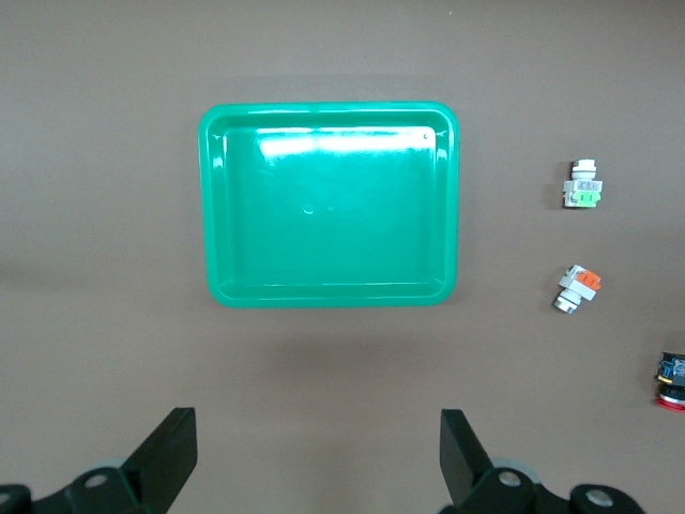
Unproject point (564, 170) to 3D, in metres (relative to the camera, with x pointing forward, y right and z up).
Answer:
(0.560, 0.297, 0.124)

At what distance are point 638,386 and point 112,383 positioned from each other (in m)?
0.771

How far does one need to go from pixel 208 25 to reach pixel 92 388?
0.533 m

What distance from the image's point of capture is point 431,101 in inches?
21.51

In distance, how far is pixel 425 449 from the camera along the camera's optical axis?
61.8 centimetres

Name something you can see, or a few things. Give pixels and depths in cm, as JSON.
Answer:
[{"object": "green tray", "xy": [328, 203], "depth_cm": 56.4}, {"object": "green-faced", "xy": [583, 187], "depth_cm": 53.7}]

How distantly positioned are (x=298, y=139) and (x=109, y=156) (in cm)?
25.6

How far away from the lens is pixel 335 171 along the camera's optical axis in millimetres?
558

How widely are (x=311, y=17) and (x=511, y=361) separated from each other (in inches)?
21.39

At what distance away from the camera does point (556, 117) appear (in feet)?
1.803

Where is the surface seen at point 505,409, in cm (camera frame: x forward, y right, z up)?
(60.9, 23.6, -21.8)

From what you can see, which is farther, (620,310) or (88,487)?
(620,310)

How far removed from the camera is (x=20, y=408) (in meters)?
0.607

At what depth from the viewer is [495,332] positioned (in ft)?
1.943

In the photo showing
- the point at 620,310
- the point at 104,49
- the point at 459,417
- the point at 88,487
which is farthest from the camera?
the point at 620,310

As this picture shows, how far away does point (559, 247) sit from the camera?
0.575m

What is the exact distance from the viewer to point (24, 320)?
0.588m

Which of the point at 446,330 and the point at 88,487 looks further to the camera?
the point at 446,330
